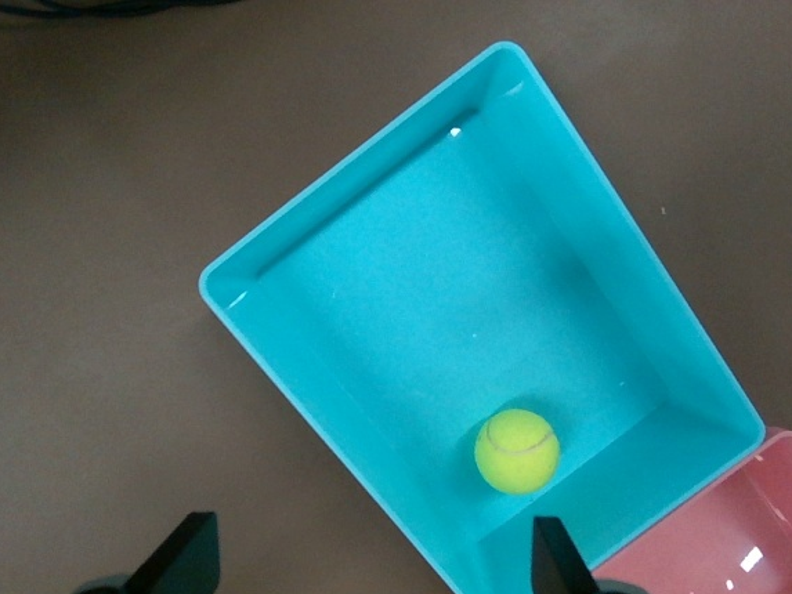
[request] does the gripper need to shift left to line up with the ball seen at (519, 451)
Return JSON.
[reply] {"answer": false}
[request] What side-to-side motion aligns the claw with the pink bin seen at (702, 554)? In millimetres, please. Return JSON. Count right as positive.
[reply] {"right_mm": 276}
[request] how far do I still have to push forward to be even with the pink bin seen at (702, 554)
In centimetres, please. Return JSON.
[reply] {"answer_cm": 30.0}
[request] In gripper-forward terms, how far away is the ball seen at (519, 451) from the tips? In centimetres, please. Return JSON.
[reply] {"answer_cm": 23.4}
